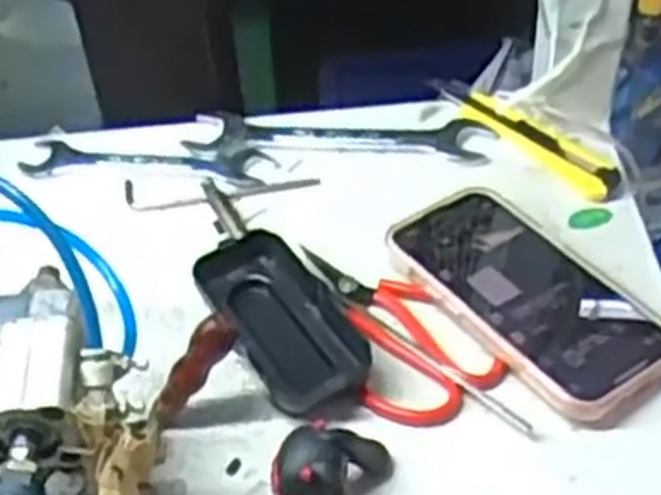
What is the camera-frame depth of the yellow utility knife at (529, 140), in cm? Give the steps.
Edge pixels: (435, 85), (619, 192)
Real span parallel to the image plane ~ 12.5 cm
Apparent span = sqrt((619 - 435)**2 + (192 - 85)**2) = 213 px
Focal length ~ 1080 px
Distance from the camera = focal length * real span / apparent span = 1080 * 12.5 / 213 = 63.4 cm
